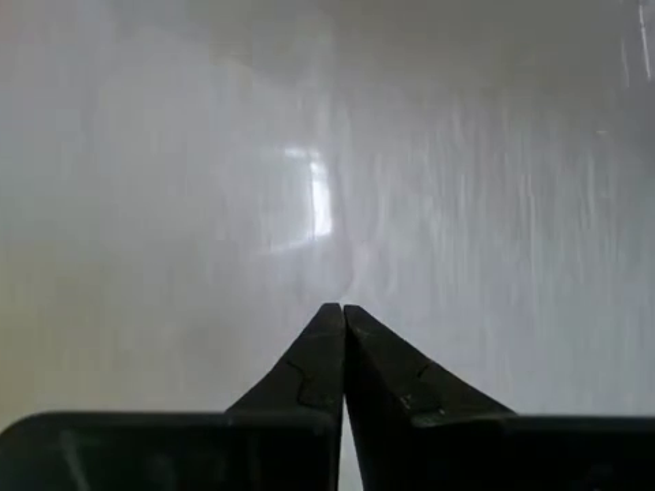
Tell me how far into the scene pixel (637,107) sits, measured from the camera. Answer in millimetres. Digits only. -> 245
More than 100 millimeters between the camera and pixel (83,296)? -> Yep.
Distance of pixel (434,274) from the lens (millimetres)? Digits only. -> 207
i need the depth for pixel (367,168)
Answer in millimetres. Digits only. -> 199
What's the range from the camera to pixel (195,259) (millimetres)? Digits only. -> 176
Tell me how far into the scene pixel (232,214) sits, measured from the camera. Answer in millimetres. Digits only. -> 181
